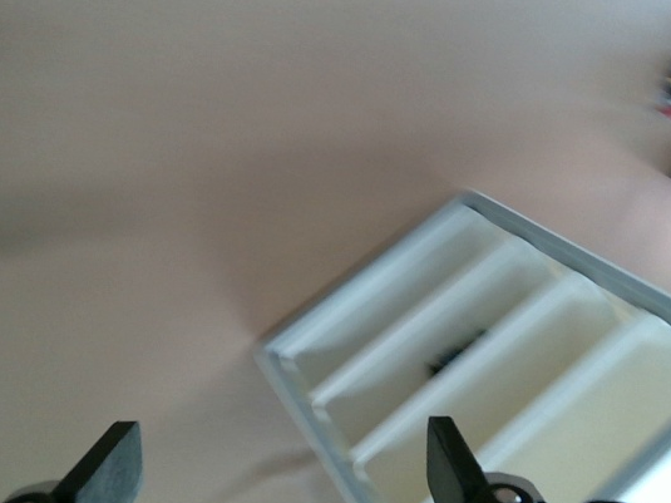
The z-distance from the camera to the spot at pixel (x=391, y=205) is 49.2 centimeters.
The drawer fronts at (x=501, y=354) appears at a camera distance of 44.0 centimeters.
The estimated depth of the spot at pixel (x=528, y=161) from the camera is 57.0 centimeters.
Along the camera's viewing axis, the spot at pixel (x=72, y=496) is 11.2 centimeters out.
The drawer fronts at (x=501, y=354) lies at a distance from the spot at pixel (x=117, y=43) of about 38.9 centimeters.
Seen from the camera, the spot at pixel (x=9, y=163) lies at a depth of 29.9 centimeters.
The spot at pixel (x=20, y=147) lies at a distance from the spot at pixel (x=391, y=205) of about 32.2 centimeters.
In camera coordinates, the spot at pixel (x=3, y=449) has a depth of 40.7 centimeters.
